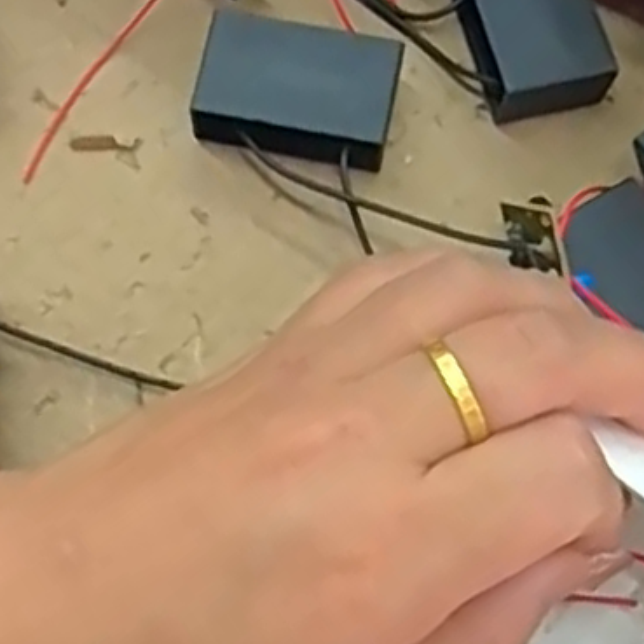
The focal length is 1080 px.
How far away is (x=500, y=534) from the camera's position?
0.172 m

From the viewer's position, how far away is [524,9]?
0.266 metres

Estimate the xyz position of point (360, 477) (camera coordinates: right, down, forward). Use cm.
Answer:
(0.6, 2.4, 17.2)

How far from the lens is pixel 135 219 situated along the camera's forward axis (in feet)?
0.866

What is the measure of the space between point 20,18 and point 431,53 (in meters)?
0.109

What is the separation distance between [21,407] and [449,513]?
11.8 cm

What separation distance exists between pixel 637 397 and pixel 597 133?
104 millimetres

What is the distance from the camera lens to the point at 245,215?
0.266 metres

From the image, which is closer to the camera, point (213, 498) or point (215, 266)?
point (213, 498)

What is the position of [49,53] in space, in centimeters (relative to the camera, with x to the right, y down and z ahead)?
(-7.1, -7.0, 27.6)

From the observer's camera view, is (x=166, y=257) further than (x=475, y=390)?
Yes

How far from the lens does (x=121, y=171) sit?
0.268m

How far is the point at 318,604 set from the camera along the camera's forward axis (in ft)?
0.556

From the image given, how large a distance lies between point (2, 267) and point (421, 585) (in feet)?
0.454

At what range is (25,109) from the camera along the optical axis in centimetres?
27.1

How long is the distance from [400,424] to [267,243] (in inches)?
3.89

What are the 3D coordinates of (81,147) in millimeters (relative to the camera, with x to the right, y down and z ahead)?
(-61, -44, 268)

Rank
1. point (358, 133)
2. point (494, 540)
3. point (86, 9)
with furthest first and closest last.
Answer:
point (86, 9) → point (358, 133) → point (494, 540)

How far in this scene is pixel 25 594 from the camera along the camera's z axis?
0.607 ft

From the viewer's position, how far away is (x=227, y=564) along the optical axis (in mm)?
171

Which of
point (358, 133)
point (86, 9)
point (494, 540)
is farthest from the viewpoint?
point (86, 9)
